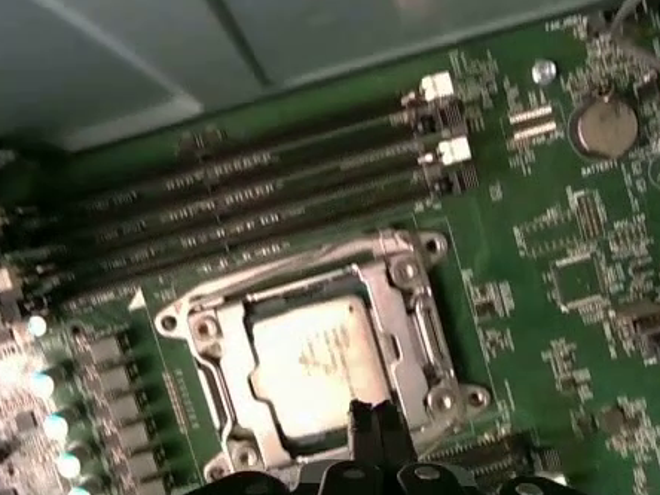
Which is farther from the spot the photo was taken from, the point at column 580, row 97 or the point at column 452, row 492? point at column 580, row 97
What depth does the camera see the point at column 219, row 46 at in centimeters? 13
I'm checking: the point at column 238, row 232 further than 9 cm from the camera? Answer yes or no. yes
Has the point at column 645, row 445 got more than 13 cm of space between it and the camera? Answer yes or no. yes
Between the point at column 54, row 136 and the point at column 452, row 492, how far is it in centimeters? 16
